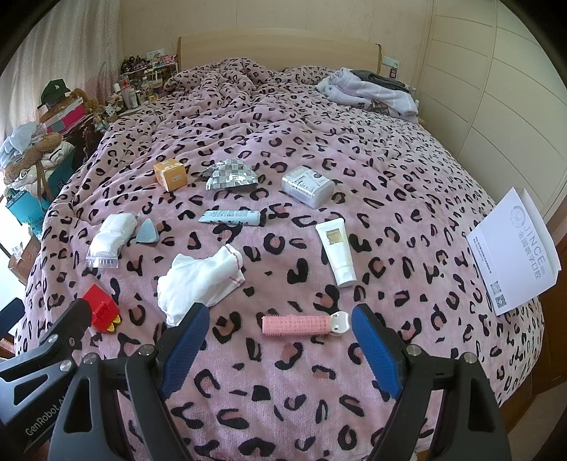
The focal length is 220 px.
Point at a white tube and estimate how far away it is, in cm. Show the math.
Location: (337, 250)
Endpoints: (327, 256), (350, 250)
Apparent span = √((350 - 327)² + (256 - 250)²) = 24 px
Physical span ≈ 3.5 cm
Depth = focal length × physical span / apparent span = 220 × 3.5 / 24 = 32.1 cm
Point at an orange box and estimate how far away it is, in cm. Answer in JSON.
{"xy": [170, 175], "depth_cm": 37.2}
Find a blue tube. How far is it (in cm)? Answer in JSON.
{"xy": [232, 217], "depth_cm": 34.7}
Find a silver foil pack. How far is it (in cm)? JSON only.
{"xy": [230, 175], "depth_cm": 38.7}
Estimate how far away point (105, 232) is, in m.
0.290
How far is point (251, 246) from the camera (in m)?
0.332
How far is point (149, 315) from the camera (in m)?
0.260
